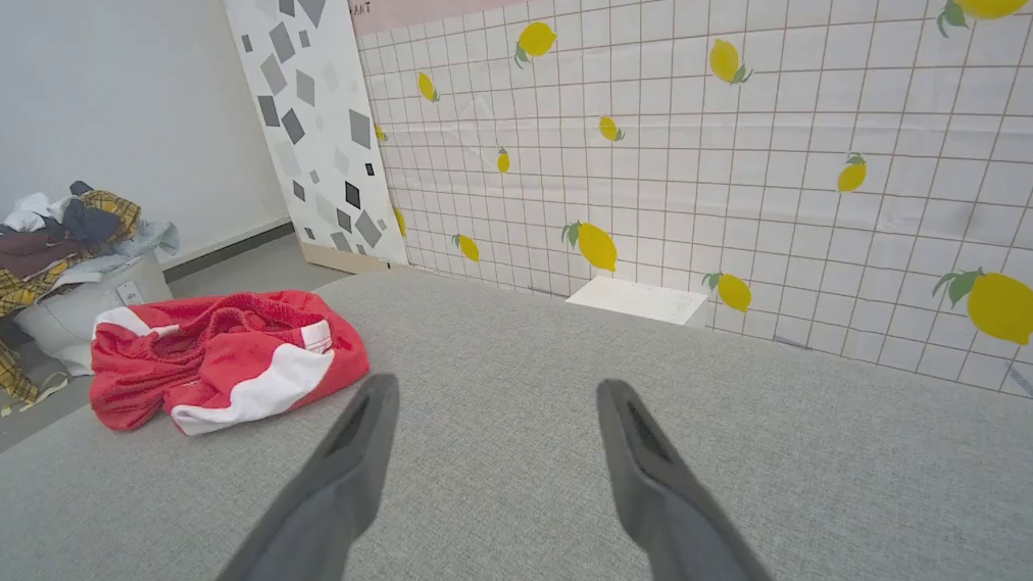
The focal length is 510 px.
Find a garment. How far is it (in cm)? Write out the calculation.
Position in the image: (236, 357)
Edges: (93, 377), (363, 347)
Size in pixels = √((363 − 93)² + (377 − 347)²) = 272 px
Physical size ≈ 20.4 cm
Depth = focal length × physical size / size in pixels = 510 × 20.4 / 272 = 38.2 cm
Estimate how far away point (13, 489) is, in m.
0.346
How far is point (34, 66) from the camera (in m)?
1.359
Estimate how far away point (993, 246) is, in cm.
59.1
